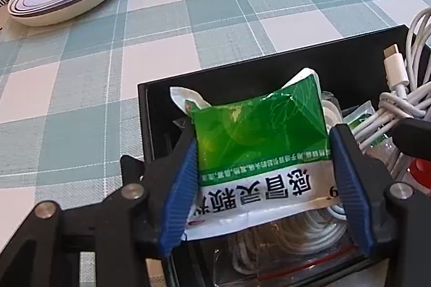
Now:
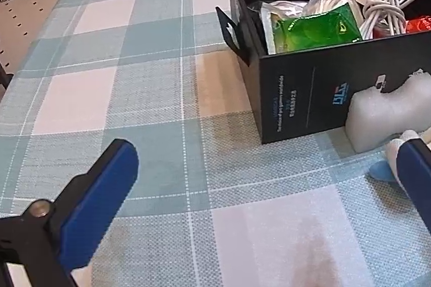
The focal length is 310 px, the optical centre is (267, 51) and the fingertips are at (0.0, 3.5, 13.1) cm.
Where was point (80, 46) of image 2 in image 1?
[0, 146]
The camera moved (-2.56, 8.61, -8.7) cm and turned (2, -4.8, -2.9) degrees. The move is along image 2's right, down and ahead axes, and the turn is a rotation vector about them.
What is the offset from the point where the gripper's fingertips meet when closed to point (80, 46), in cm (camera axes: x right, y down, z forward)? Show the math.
Same point in image 1: (0, 146)
Lens distortion: too large to triangulate
Estimated depth ≈ 29.3 cm
Right of the camera ≈ -20.3 cm
Down from the camera ≈ -0.6 cm
Offset = (right, down, depth) - fingertips = (-20.3, -0.6, 29.3) - (0.0, 3.5, 13.1) = (-20.3, -4.1, 16.2) cm
Would the fingertips close on that exact spot? no
